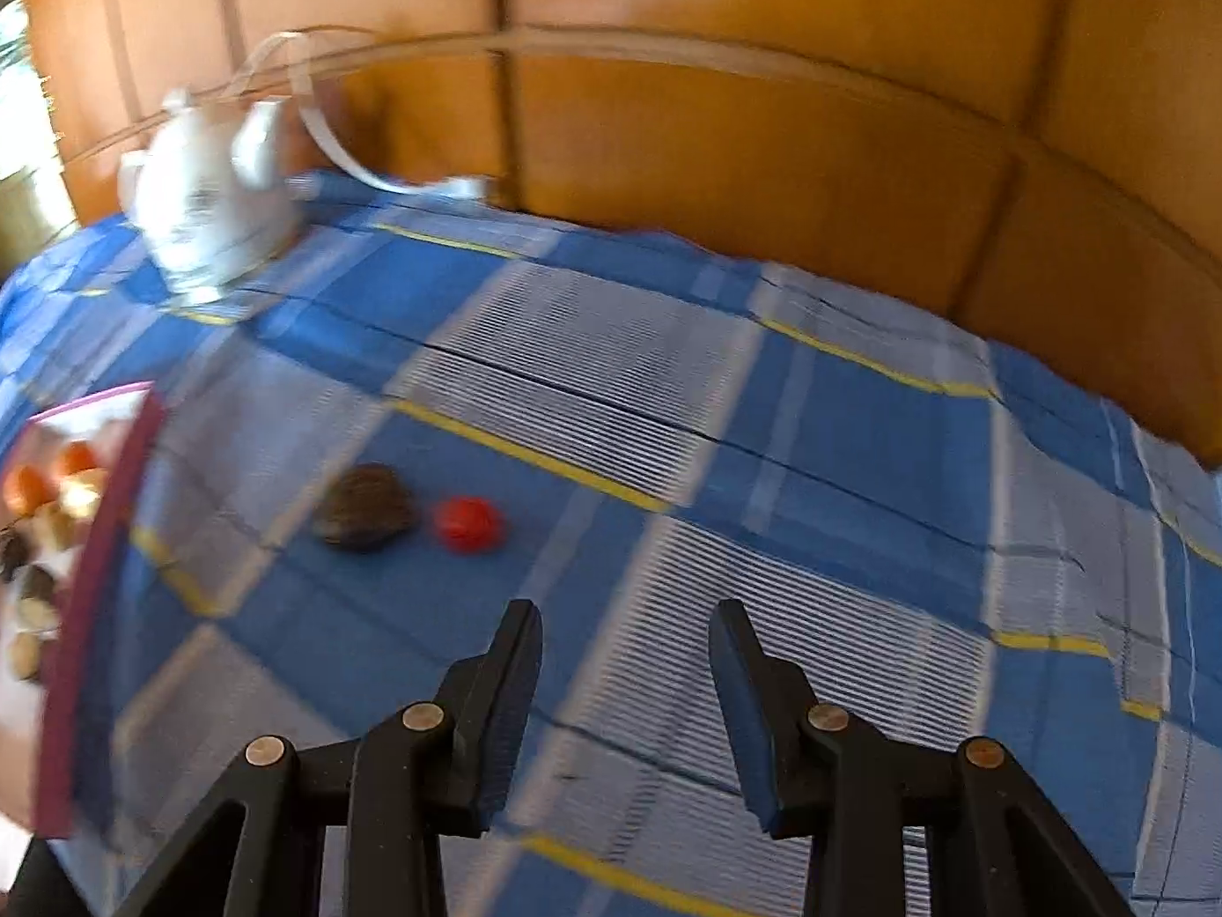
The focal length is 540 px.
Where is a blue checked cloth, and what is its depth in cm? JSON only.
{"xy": [812, 470], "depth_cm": 26.8}
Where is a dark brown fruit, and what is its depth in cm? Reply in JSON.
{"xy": [365, 508], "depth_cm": 22.4}
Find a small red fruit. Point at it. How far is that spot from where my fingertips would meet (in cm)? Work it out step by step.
Where the fingertips would meet: pixel (628, 618), depth ~ 12.9 cm
Small red fruit: pixel (469, 526), depth ~ 22.6 cm
Forward = object depth - fingertip depth = 22.6 - 12.9 = 9.7 cm
Right of the fingertips ~ -6.8 cm
Down from the fingertips ~ -1.2 cm
Total distance = sqrt(forward**2 + right**2 + down**2) = sqrt(9.7**2 + (-6.8)**2 + (-1.2)**2) = 11.9 cm
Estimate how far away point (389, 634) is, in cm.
21.1
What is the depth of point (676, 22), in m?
0.28
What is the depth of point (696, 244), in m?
0.41
